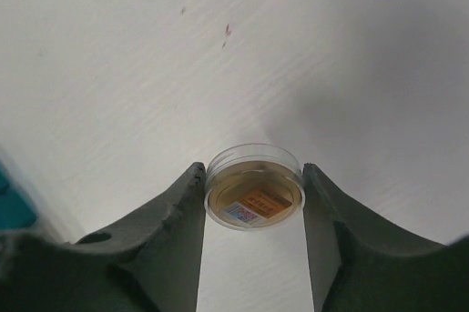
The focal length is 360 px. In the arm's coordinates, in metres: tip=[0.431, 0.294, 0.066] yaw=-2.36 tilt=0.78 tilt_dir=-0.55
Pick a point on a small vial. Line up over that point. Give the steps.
Small vial: at (253, 179)
Spot straight below the gripper: (256, 169)
Gap right in the picture ≈ 0.004 m
Gap up in the picture ≈ 0.002 m
Picture right, in the arm's axes = (cos(yaw), sin(yaw)) = (cos(-2.36), sin(-2.36)) = (-0.710, -0.704)
Picture up, in the arm's axes = (-sin(yaw), cos(yaw)) = (0.704, -0.710)
Move = gap right * picture right + gap up * picture up = 0.004 * (-0.710, -0.704) + 0.002 * (0.704, -0.710) = (-0.001, -0.004) m
Goal = tip + move = (0.431, 0.294) + (-0.001, -0.004) = (0.430, 0.290) m
Distance to move = sqrt((-0.001)^2 + (-0.004)^2) = 0.004 m
Lined up before the move (within 0.02 m)? 0.004 < 0.02, so yes
